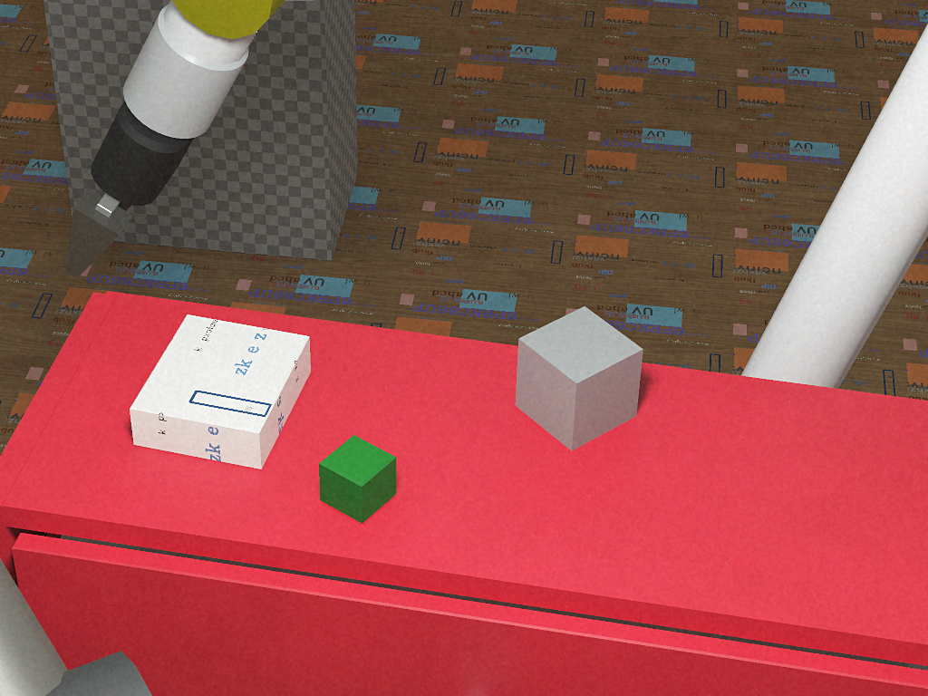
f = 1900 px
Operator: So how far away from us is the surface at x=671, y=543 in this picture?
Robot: It's 38.2 inches away.
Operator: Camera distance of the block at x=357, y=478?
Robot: That's 37.8 inches.
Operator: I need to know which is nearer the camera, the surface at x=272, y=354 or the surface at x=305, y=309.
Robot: The surface at x=272, y=354 is nearer the lens.
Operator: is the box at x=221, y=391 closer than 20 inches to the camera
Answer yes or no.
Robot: no
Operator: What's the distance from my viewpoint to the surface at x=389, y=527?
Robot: Approximately 38.3 inches.
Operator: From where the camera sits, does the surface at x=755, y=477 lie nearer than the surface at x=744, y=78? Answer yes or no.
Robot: yes
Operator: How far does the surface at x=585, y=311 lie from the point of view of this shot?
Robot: About 41.0 inches from the camera.
